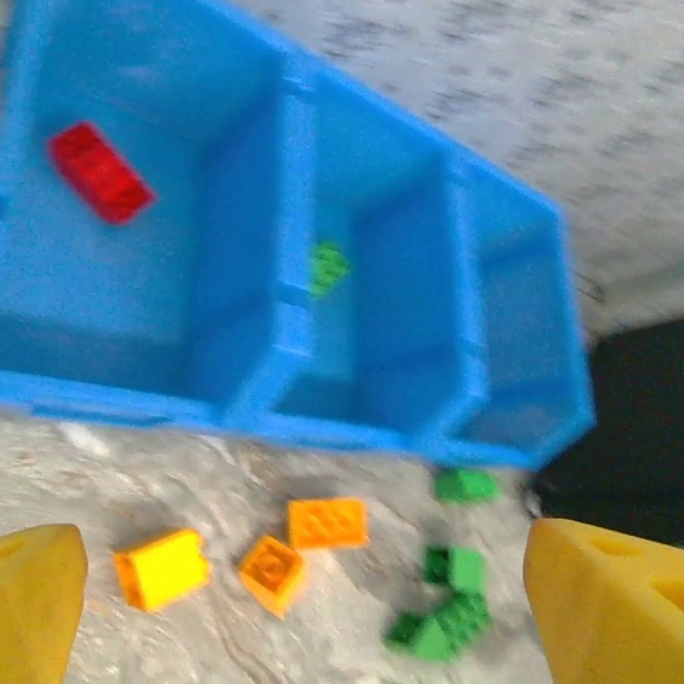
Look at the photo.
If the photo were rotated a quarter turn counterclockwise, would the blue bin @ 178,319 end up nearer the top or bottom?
bottom
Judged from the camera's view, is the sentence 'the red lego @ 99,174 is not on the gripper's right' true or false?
true
